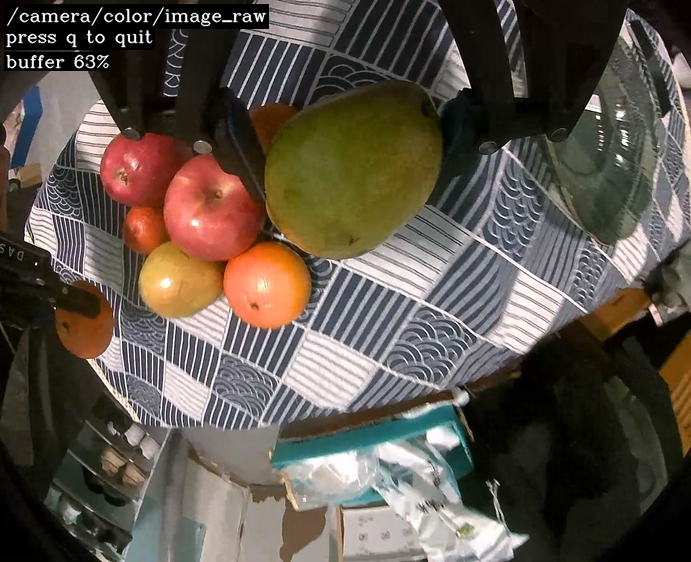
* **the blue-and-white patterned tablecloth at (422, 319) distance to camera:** 9 in
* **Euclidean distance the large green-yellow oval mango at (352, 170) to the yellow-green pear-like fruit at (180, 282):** 6 in
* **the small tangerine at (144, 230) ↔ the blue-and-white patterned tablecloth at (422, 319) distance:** 10 in
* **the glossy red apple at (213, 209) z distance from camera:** 5 in
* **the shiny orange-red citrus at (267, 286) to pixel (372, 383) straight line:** 6 in
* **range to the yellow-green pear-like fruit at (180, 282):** 6 in
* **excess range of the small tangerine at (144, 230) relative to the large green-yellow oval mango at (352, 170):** 4 in
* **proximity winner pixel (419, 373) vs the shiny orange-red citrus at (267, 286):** the shiny orange-red citrus at (267, 286)
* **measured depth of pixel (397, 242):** 8 in
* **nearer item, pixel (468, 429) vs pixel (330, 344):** pixel (330, 344)
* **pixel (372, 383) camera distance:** 10 in
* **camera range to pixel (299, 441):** 16 in
